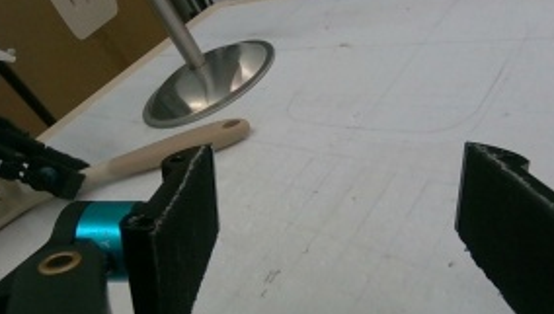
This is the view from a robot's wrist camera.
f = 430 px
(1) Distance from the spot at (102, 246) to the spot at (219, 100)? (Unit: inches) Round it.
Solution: 12 in.
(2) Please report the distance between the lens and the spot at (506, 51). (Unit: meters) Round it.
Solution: 0.26 m.
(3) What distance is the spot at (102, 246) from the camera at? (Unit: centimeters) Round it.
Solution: 7 cm.
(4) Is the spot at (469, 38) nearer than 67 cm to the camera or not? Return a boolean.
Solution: True
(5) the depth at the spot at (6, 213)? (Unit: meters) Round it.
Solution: 0.38 m.
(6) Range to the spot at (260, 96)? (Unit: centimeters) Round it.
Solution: 36 cm.
